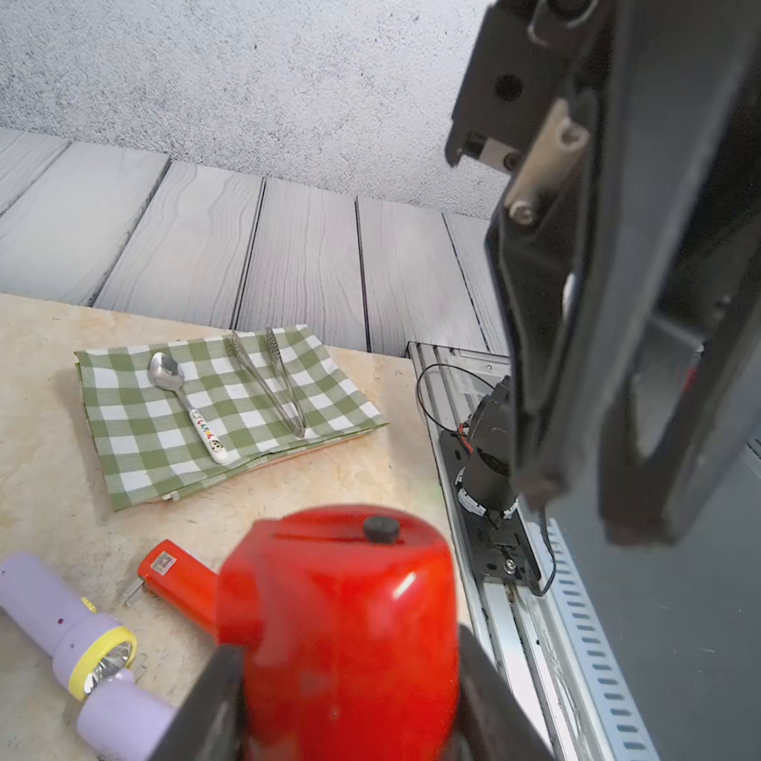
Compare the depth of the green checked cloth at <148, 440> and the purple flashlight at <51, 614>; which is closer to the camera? purple flashlight
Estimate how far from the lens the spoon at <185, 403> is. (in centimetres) 51.8
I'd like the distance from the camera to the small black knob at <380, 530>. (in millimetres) 77
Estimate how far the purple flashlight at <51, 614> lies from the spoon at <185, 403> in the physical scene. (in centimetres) 24.1
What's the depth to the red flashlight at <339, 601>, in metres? 0.064
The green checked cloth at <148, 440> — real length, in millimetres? 311
